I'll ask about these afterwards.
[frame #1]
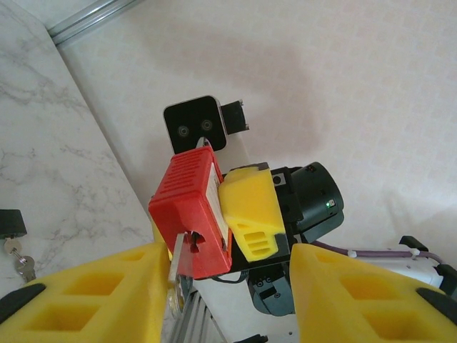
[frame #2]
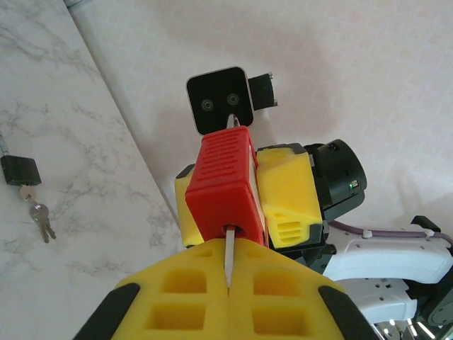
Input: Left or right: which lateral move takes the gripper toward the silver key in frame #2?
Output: left
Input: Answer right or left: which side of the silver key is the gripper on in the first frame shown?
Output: right
